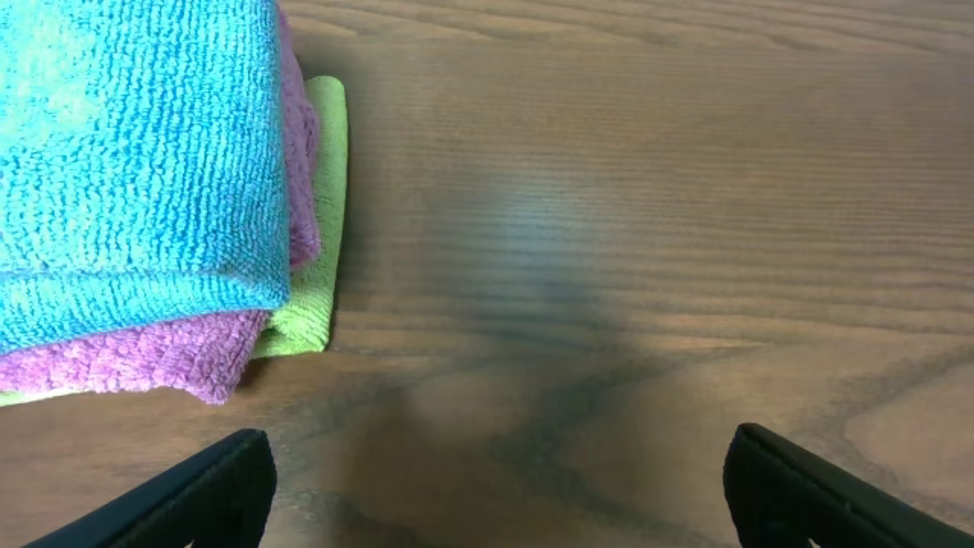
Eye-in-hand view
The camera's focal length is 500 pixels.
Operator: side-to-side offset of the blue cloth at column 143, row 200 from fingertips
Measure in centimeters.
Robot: 7.3 centimetres to the left
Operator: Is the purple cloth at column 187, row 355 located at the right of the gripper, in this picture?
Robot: no
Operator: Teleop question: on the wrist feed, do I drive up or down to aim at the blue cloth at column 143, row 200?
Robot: up
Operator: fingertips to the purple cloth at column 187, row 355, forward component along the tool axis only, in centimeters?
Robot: 4.6 centimetres
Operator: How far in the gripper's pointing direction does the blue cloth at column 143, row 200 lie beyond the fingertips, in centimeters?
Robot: 2.9 centimetres
